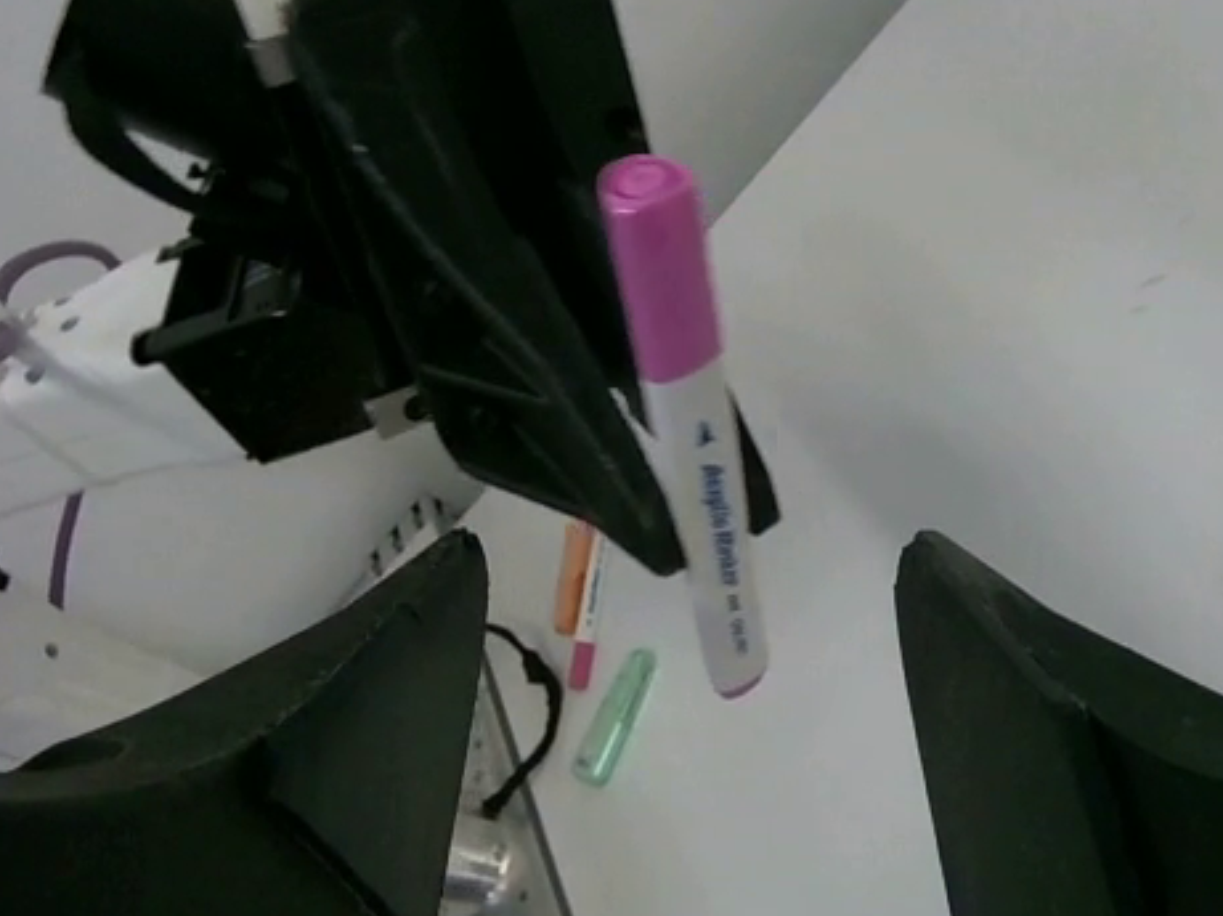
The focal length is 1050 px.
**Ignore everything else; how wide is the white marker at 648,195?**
0.5 inches

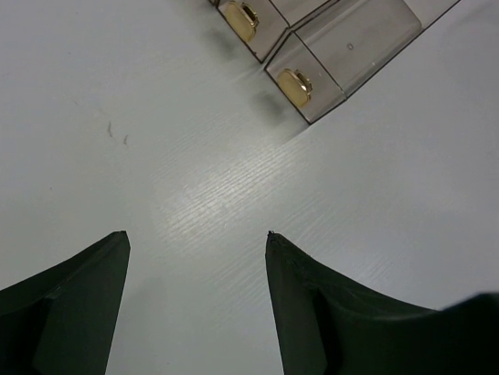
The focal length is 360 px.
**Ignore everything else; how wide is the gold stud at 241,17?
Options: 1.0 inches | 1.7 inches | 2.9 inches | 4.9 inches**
1.0 inches

